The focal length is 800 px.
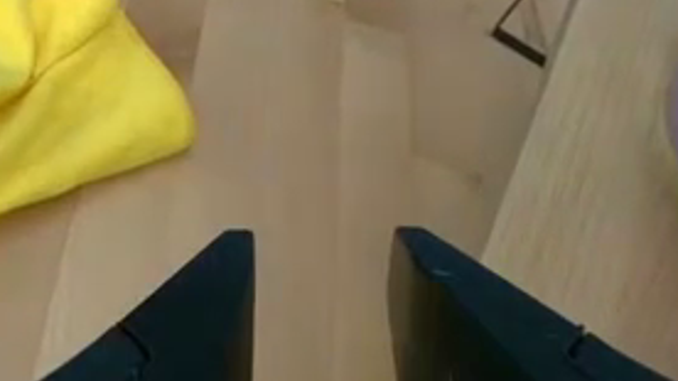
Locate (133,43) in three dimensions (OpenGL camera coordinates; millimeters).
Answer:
(-118, 84, -442)

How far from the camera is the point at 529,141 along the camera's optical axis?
325 mm

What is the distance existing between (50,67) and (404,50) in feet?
0.791

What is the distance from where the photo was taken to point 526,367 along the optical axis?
0.230 feet

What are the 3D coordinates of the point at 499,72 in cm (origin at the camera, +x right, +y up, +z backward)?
(11.1, 8.4, -56.8)

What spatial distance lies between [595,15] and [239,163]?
0.199 meters

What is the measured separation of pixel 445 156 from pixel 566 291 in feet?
0.736

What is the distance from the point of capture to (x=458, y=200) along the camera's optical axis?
49.3 centimetres

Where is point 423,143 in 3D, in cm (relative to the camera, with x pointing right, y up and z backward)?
(5.2, 3.0, -50.6)

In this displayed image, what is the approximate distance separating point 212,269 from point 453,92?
0.465m

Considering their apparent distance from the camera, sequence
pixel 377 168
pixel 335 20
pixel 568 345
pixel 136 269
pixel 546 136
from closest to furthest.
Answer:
1. pixel 568 345
2. pixel 546 136
3. pixel 136 269
4. pixel 377 168
5. pixel 335 20

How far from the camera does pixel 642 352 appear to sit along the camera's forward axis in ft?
0.958

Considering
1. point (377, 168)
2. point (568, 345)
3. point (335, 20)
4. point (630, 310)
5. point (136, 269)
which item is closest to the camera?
point (568, 345)

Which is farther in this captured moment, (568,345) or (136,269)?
(136,269)

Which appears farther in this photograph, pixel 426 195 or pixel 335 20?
pixel 335 20

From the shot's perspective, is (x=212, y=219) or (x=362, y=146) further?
(x=362, y=146)

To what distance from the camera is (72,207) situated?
39.2cm

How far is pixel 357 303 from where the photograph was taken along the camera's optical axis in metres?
0.431

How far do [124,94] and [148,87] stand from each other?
14 mm

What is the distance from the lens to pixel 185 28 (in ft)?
1.574

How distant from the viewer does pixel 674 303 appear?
12.18 inches

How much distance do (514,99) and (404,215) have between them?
0.143m

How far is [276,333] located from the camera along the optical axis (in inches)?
15.91
